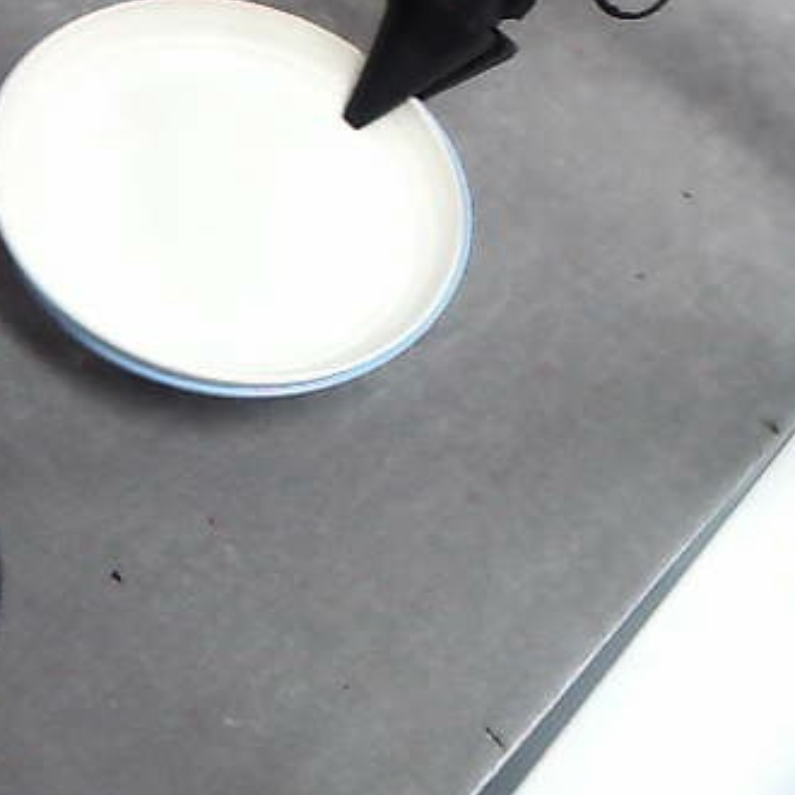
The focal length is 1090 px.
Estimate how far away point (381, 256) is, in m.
0.51
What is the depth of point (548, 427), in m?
0.52
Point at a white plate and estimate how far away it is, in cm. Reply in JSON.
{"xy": [222, 186], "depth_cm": 51.5}
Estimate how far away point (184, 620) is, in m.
0.42
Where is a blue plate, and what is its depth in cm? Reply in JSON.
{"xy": [251, 386], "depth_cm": 44.6}
